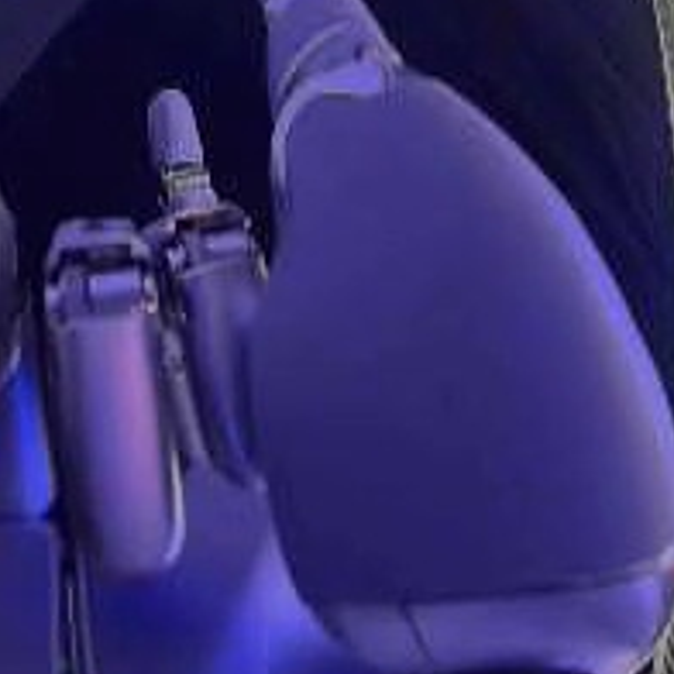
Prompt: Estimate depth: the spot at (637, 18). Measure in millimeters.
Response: 1639 mm or so.

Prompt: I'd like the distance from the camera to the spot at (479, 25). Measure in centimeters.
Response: About 104 cm.

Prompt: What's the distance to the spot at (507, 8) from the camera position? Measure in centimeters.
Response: The depth is 111 cm.

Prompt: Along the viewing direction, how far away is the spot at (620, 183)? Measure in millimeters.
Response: About 1290 mm from the camera.

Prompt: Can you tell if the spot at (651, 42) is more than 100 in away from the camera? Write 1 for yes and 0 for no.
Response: 0

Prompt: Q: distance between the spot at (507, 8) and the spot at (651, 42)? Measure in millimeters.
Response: Close to 1166 mm.

